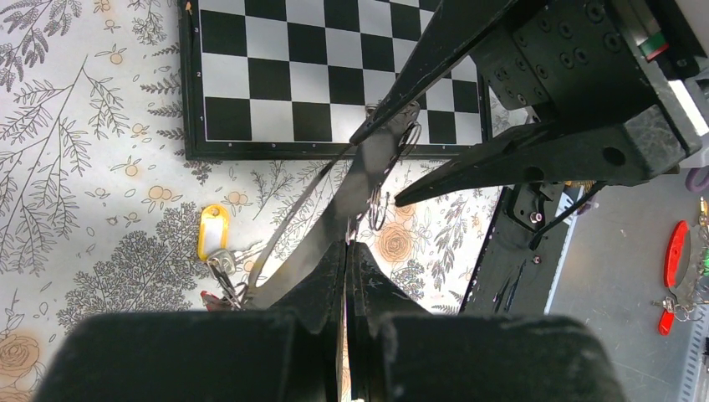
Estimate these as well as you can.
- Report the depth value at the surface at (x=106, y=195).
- The surface at (x=106, y=195) is at a depth of 27.2 cm.
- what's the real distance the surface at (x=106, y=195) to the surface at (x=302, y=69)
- distance from the surface at (x=106, y=195) to the surface at (x=302, y=69) is roughly 18.8 cm
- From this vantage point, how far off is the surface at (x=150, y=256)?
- Seen from the camera, the surface at (x=150, y=256) lies at a depth of 28.2 cm.
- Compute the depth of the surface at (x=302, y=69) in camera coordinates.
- Seen from the camera, the surface at (x=302, y=69) lies at a depth of 31.9 cm.
